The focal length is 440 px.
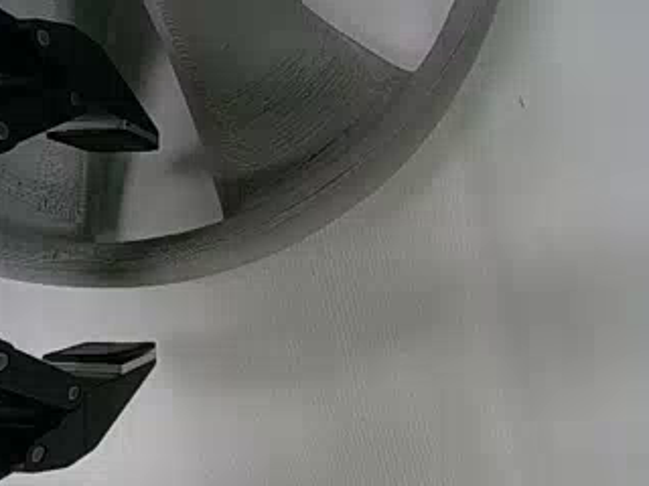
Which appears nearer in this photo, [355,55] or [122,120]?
[122,120]

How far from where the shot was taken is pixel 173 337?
19.8 cm

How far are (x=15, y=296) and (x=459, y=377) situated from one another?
203 mm

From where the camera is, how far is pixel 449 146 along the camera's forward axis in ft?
0.630

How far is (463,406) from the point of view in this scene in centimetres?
18.9

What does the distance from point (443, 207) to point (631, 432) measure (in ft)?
0.427

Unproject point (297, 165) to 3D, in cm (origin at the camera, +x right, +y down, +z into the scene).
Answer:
(-1.1, -3.1, 17.7)

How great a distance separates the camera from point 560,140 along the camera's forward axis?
18.9 cm

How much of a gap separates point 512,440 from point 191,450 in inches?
5.62

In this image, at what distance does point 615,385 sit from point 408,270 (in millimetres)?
105

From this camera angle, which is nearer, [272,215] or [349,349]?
[272,215]

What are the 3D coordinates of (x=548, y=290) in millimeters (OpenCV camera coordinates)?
(99, 21, 188)

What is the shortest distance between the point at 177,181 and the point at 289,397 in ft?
0.353

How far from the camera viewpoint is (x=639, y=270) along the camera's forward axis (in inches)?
7.29

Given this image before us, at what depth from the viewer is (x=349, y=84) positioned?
0.176 m

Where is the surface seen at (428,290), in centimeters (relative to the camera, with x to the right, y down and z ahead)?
(4.6, 2.1, 19.1)

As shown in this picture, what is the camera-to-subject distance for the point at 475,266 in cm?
19.0

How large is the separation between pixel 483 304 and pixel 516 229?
3.6cm

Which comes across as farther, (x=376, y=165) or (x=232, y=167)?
(x=232, y=167)

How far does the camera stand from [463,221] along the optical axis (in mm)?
191

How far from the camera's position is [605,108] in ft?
0.615
